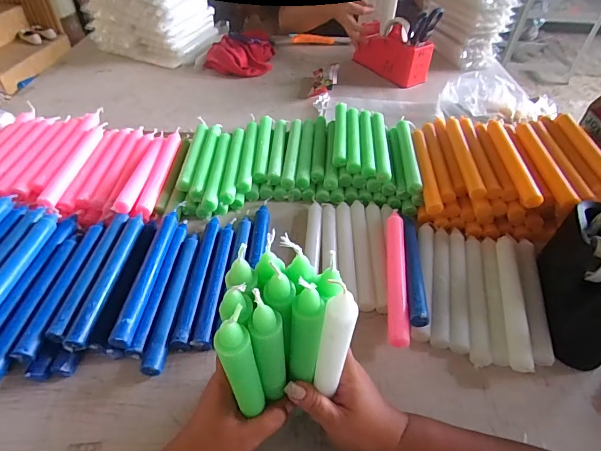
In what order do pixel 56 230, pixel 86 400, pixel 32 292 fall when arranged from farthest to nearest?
pixel 56 230 > pixel 32 292 > pixel 86 400

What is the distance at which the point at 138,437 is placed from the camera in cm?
38.5

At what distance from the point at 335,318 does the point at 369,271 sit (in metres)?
0.265

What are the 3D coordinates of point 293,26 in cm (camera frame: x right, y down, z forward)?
(-2.0, -58.1, 114.2)

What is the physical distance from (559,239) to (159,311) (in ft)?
1.675

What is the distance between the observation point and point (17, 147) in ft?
2.050

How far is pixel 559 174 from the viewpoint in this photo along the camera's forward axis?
1.805 ft

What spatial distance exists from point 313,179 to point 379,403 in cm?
37.2

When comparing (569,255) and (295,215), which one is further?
(295,215)

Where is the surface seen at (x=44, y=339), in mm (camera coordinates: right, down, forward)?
(-274, 122, 418)

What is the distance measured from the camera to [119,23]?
3.285ft

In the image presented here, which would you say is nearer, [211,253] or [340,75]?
[211,253]

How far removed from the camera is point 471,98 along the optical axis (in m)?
0.804

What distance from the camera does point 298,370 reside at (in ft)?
1.073

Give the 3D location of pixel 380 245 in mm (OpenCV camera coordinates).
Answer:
(113, 28, 551)

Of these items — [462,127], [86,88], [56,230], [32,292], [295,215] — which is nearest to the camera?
[32,292]

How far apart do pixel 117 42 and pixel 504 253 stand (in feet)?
3.428

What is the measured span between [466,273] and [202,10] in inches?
38.81

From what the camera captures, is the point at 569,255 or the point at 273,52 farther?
the point at 273,52

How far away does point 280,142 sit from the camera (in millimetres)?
704

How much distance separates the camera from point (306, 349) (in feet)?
1.004

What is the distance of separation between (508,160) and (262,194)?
376mm

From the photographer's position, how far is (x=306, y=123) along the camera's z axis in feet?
2.515
